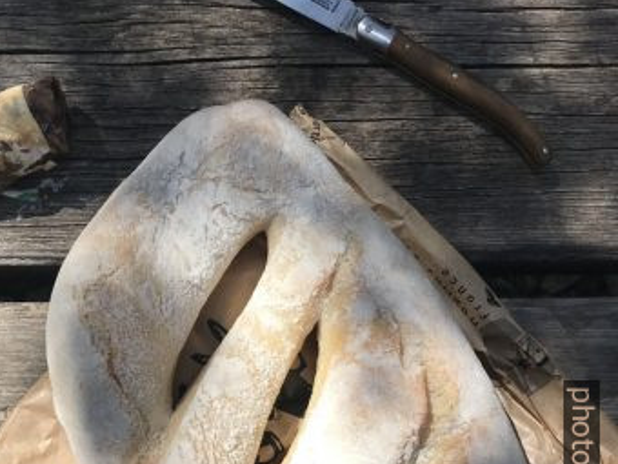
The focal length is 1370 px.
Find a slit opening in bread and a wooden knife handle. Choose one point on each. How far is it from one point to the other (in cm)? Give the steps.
Slit opening in bread: pixel (219, 313), depth ≈ 68.6 cm
Wooden knife handle: pixel (458, 88), depth ≈ 70.3 cm
Difference across the image ≈ 16.8 cm
Depth difference = 70.3 − 68.6 = 1.7 cm
Straight-line distance = √(difference across the image² + depth difference²) = √(16.8² + 1.7²) = 16.9 cm
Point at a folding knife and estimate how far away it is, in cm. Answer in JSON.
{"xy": [377, 37], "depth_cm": 70.6}
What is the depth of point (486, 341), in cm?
69.6
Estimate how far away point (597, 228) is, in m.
0.720
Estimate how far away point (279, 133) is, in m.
0.657
